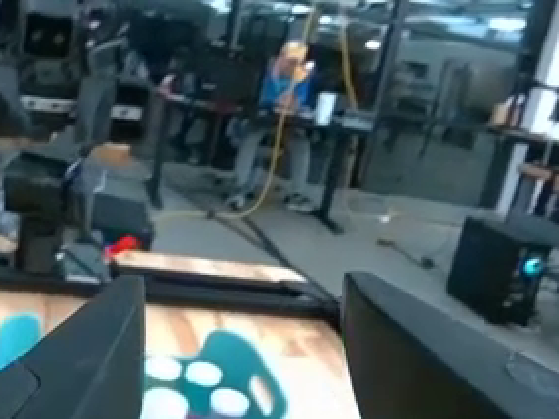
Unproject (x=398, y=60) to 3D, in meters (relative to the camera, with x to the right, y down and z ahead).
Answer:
(0.772, -0.994, 4.386)

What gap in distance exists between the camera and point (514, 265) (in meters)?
3.243

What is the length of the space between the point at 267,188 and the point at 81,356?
3921 mm

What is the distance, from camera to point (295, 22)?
155.87 inches

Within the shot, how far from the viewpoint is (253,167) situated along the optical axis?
13.064 ft

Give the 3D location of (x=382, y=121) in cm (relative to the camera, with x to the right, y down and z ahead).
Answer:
(67.2, -59.3, 442.9)

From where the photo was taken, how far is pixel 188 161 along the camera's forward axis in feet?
12.639

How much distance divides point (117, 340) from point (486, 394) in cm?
4.3

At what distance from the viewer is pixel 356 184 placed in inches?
175.14

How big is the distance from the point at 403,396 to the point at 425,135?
4.565m

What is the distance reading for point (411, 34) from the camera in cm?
438.4

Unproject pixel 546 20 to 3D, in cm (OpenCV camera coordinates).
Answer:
(180.7, -129.7, 462.6)

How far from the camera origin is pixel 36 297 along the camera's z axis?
0.676 metres

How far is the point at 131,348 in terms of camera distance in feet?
0.278

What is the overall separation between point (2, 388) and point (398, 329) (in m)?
0.052

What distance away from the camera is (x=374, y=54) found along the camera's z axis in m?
4.177
